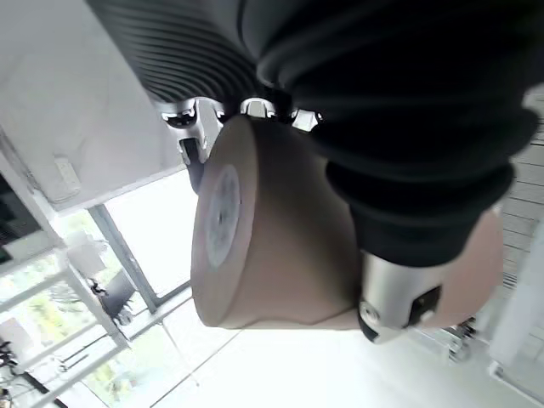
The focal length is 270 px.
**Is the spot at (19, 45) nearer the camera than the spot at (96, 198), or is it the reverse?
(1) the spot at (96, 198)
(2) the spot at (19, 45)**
2

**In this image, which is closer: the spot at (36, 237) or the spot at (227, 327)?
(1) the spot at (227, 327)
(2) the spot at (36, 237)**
1

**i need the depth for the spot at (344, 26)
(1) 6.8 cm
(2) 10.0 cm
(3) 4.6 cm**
3

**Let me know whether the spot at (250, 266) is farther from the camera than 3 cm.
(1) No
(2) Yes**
2

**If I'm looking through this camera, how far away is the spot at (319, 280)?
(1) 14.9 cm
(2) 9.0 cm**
2

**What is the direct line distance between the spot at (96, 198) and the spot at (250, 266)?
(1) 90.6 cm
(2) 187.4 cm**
2

